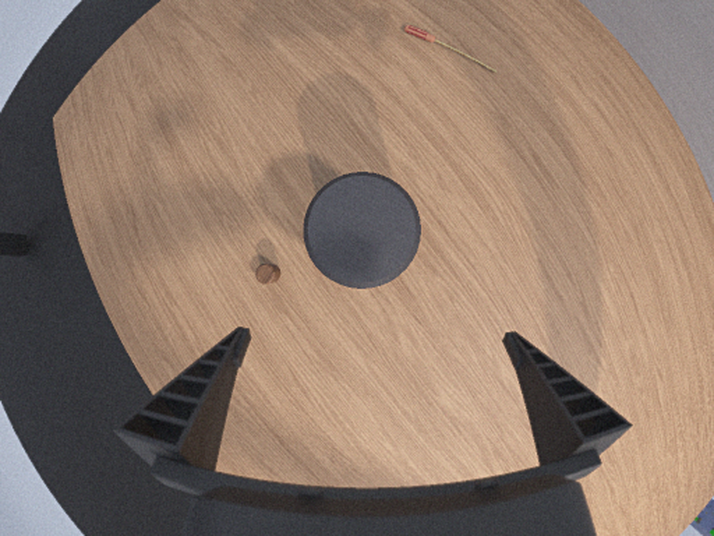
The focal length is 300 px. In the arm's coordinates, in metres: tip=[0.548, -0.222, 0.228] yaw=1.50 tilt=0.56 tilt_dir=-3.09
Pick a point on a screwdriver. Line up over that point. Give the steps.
Screwdriver: at (433, 39)
Where the gripper would land: (379, 292)
Gap right in the image ≈ 0.059 m
Gap up in the image ≈ 0.293 m
Image right, in the arm's axes = (cos(yaw), sin(yaw)) = (cos(1.50), sin(1.50)) = (0.071, 0.997)
Image up, in the arm's axes = (-sin(yaw), cos(yaw)) = (-0.997, 0.071)
Move = gap right × image right + gap up × image up = 0.059 × (0.071, 0.997) + 0.293 × (-0.997, 0.071) = (-0.288, 0.080) m
Goal = tip + move = (0.548, -0.222) + (-0.288, 0.080) = (0.260, -0.142) m
Distance to move = √((-0.288)² + 0.080²) = 0.299 m
Lined up before moving (within 0.02 m)? 0.299 ≥ 0.02, so no
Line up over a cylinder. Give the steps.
Cylinder: at (268, 274)
Where the gripper would land: (379, 292)
Gap right in the image ≈ -0.103 m
Gap up in the image ≈ 0.015 m
Image right, in the arm's axes = (cos(yaw), sin(yaw)) = (cos(1.50), sin(1.50)) = (0.071, 0.997)
Image up, in the arm's axes = (-sin(yaw), cos(yaw)) = (-0.997, 0.071)
Move = gap right × image right + gap up × image up = -0.103 × (0.071, 0.997) + 0.015 × (-0.997, 0.071) = (-0.022, -0.102) m
Goal = tip + move = (0.548, -0.222) + (-0.022, -0.102) = (0.526, -0.324) m
Distance to move = √((-0.022)² + (-0.102)²) = 0.104 m
Lined up before moving (within 0.02 m)? 0.104 ≥ 0.02, so no
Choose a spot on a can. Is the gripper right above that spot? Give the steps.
Can: at (361, 229)
Where the gripper would land: (379, 292)
Gap right in the image ≈ -0.012 m
Gap up in the image ≈ 0.046 m
Image right, in the arm's axes = (cos(yaw), sin(yaw)) = (cos(1.50), sin(1.50)) = (0.071, 0.997)
Image up, in the arm's axes = (-sin(yaw), cos(yaw)) = (-0.997, 0.071)
Move = gap right × image right + gap up × image up = -0.012 × (0.071, 0.997) + 0.046 × (-0.997, 0.071) = (-0.047, -0.009) m
Goal = tip + move = (0.548, -0.222) + (-0.047, -0.009) = (0.501, -0.231) m
Distance to move = √((-0.047)² + (-0.009)²) = 0.048 m
Lined up (within 0.02 m)? 0.048 ≥ 0.02, so no
